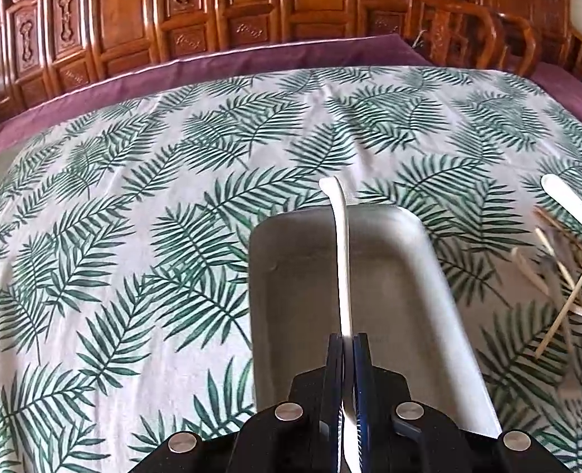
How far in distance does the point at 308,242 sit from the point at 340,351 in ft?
0.526

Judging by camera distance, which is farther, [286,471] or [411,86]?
[411,86]

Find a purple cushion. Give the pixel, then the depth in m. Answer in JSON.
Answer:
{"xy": [181, 74], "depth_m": 0.915}

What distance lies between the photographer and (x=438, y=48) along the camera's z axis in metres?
0.855

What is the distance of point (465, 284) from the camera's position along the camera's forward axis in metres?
0.254

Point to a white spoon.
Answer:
[342, 247]

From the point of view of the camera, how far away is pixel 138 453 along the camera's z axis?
0.185 metres

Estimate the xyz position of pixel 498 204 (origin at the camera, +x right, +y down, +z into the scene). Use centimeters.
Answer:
(21.8, -3.8, 31.5)

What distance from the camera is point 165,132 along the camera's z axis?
453 millimetres

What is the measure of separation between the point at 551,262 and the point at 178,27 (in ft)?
4.114

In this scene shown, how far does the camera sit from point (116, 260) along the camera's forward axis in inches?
11.87

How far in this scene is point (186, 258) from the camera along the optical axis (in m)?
0.296

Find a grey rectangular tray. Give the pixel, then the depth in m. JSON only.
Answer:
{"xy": [394, 259], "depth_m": 0.269}

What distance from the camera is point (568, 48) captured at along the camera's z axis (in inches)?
38.63

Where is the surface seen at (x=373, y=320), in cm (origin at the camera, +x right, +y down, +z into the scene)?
(6.0, 6.1, 23.9)

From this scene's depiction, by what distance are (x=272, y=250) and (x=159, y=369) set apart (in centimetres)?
12.4

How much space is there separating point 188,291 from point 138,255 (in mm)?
74

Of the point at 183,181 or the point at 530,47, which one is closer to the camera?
the point at 183,181

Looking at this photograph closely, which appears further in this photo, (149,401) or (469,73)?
(469,73)

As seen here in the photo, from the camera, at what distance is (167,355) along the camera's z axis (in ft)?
0.771
